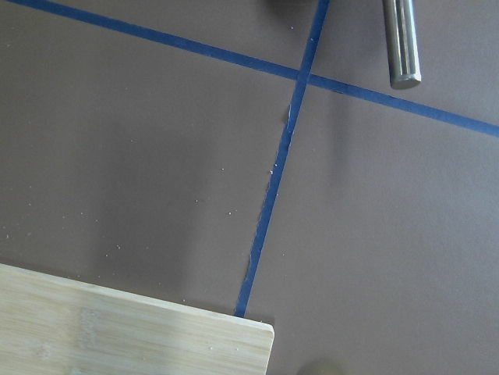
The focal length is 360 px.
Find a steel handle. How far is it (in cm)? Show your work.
Location: (401, 38)
Endpoints: (387, 45), (416, 42)
Span in the image = √((416 - 387)² + (45 - 42)²) = 29 px
Real span ≈ 1.8 cm
Depth = focal length × real span / span in the image = 360 × 1.8 / 29 = 22.3 cm
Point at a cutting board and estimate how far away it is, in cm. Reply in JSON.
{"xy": [117, 336], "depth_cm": 33.4}
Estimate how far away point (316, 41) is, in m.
0.34
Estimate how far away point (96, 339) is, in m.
0.33
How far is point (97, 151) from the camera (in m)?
0.34
